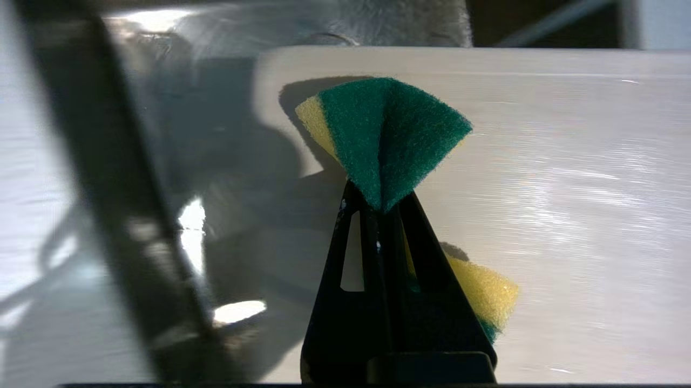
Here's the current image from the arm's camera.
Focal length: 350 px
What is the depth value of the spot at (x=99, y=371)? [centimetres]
Roughly 19.8 centimetres from the viewpoint.

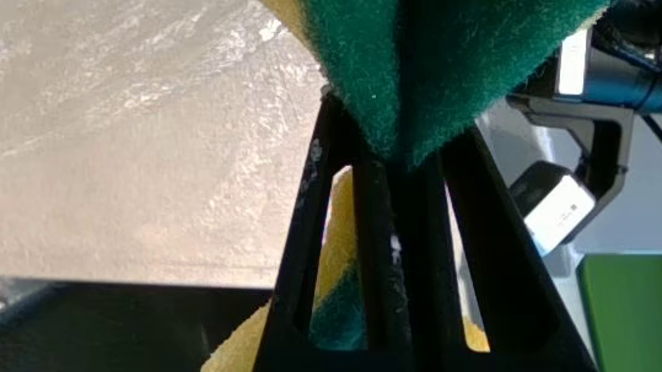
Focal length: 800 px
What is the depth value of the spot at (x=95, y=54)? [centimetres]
Roughly 35.0 centimetres from the viewpoint.

